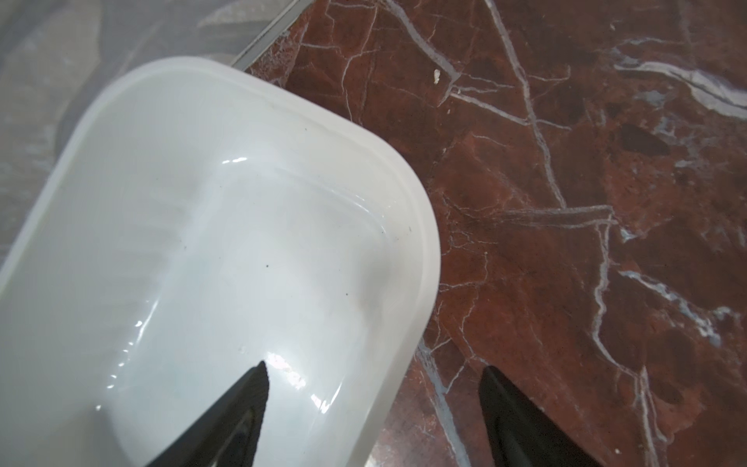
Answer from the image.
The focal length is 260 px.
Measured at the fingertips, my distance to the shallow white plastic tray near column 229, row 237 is 5.0in.
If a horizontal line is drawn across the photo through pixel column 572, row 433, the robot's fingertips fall above it.
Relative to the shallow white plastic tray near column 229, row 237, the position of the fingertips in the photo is lower.
